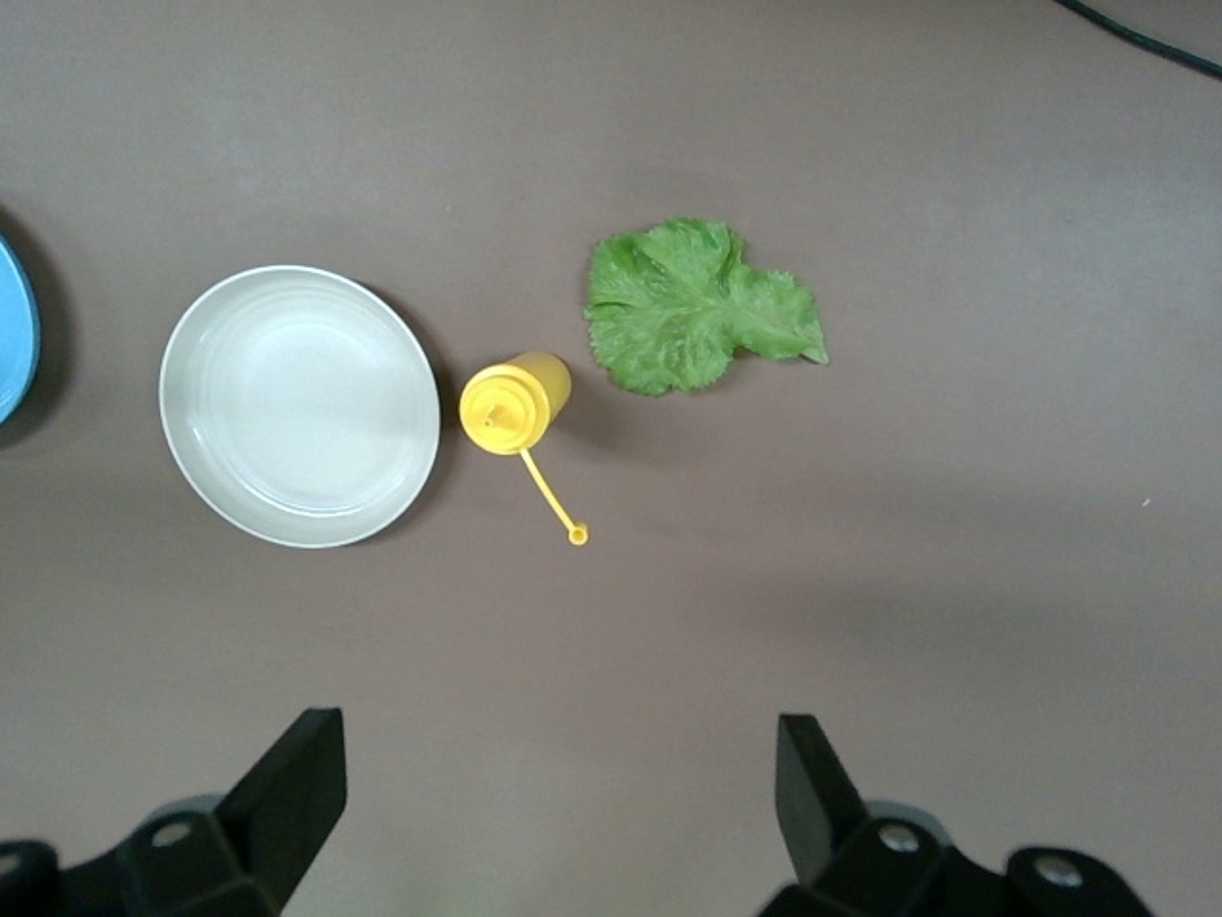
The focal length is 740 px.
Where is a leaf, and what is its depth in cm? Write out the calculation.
Location: (676, 304)
Edges: (591, 325), (794, 281)
Size in the image = √((794 − 591)² + (325 − 281)²) = 208 px
Actual size ≈ 14.0 cm
Distance = focal length × actual size ÷ size in the image = 740 × 14.0 ÷ 208 = 49.8 cm
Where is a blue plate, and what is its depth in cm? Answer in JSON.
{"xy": [20, 316], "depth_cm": 51.7}
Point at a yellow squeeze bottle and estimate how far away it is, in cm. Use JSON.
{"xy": [510, 402], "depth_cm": 37.6}
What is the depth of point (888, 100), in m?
0.474
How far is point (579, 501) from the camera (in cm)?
54.4
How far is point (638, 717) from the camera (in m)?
0.582
